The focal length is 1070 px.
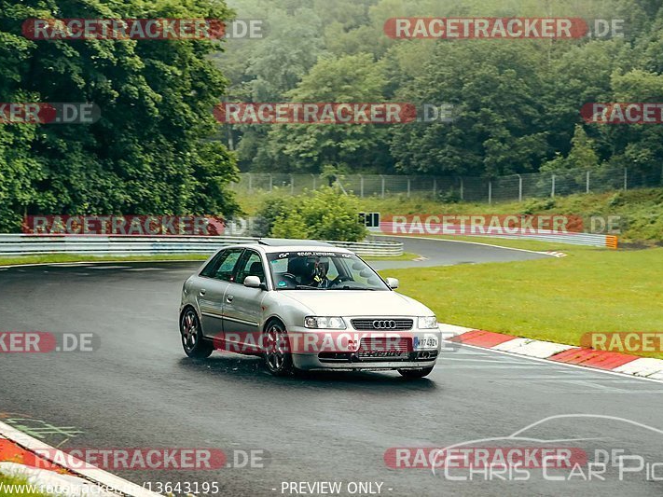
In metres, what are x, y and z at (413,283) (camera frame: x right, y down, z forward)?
(2.31, 1.00, 30.26)

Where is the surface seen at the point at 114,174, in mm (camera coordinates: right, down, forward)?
(-9515, -3226, 47035)

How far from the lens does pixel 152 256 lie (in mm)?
44003

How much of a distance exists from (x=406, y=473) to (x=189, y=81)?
146 ft

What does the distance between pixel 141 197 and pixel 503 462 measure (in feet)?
137

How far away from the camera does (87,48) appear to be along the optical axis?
43.6 meters

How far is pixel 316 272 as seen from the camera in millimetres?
13602

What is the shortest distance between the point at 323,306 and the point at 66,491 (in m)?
5.64

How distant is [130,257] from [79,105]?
288 inches

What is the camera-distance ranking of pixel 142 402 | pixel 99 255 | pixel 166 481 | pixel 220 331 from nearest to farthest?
1. pixel 166 481
2. pixel 142 402
3. pixel 220 331
4. pixel 99 255

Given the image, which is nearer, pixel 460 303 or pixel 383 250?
pixel 460 303

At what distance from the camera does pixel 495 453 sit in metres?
8.61

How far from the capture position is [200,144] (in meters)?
55.1

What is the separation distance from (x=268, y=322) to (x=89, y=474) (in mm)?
5242

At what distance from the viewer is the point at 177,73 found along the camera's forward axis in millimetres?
47253

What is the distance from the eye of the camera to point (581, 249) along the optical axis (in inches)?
2507

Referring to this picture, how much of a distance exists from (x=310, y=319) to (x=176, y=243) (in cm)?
3445

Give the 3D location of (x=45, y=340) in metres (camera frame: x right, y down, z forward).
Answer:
(-4.14, 1.33, 15.52)

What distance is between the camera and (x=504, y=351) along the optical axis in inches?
645

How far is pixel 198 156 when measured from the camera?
53.3 m

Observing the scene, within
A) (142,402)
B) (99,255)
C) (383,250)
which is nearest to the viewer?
(142,402)

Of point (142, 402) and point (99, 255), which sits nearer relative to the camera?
point (142, 402)

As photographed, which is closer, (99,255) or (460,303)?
(460,303)
